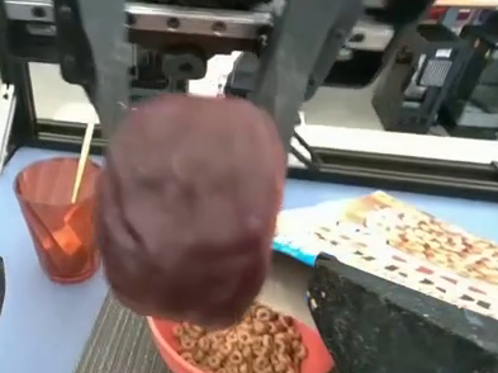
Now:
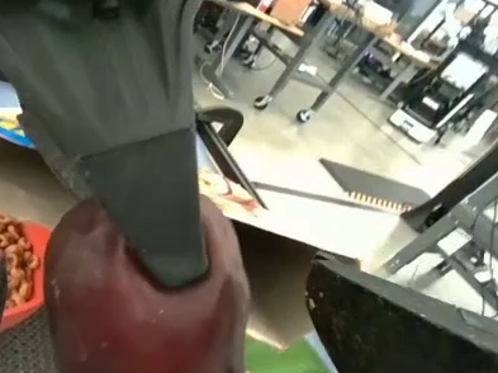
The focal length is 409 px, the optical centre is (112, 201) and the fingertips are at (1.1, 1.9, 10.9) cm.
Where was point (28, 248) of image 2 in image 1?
[297, 337]
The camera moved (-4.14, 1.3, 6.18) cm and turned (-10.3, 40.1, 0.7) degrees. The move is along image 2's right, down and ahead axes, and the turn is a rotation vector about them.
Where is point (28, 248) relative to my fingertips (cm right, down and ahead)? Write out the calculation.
Same point in image 1: (297, 337)
Lens distortion: small
Without the rotation = (297, 337) rotated by (10.3, -40.1, -0.7) degrees = (-4, 251)
Shift in x = -4 - 28 = -32 px
Pixels from centre = -4 - 112 = -116 px
Depth = (focal length · move right - pixels from centre · move ahead) / shift = (409 · (-4.14) - (-116) · 6.18) / (-32) = (-1693.26 - (-716.88)) / (-32) = -976.38 / (-32) = 30.5 cm
Right of the camera = (x - centre x) · depth / focal length = (28 - 112) · 30.5 / 409 = -6.3 cm
Down from the camera = (y - centre y) · depth / focal length = (248 - 201) · 30.5 / 409 = 3.5 cm
Offset = (right, down, depth) - fingertips = (-6.3, 3.5, 30.5) - (1.1, 1.9, 10.9) = (-7.4, 1.6, 19.6) cm
If I closed now, would that point be between the fingertips? no
